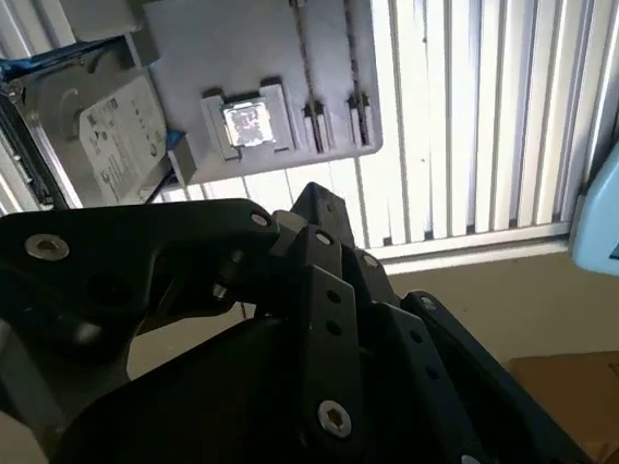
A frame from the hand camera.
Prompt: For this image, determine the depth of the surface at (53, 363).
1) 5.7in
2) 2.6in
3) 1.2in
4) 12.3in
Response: 2

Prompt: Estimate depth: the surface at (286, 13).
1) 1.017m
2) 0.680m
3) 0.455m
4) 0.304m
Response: 4

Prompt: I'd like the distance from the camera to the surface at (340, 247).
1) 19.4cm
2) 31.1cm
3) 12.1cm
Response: 3

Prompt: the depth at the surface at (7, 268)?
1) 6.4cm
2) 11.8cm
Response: 1

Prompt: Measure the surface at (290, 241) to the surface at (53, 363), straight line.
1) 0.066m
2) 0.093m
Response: 1

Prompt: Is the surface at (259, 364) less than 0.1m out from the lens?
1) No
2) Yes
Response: 2

